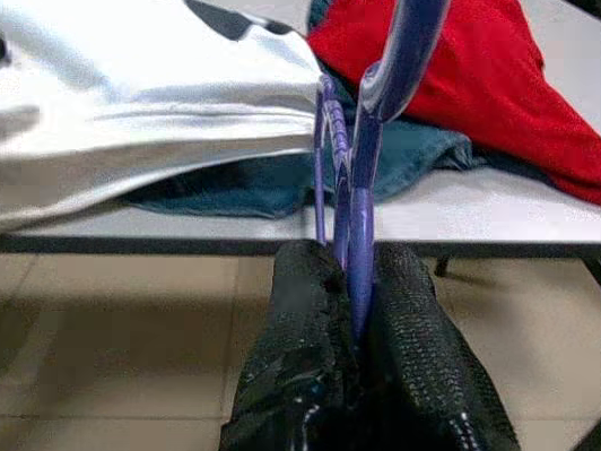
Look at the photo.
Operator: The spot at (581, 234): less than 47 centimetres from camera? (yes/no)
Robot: Yes
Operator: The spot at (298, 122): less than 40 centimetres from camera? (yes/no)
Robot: Yes
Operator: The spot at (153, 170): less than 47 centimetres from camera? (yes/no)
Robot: Yes
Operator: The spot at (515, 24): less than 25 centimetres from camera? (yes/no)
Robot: No
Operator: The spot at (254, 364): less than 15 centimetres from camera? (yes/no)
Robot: Yes
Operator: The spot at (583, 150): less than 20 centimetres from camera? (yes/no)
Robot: No
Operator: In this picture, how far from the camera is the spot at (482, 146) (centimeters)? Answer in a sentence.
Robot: The depth is 35.7 centimetres.
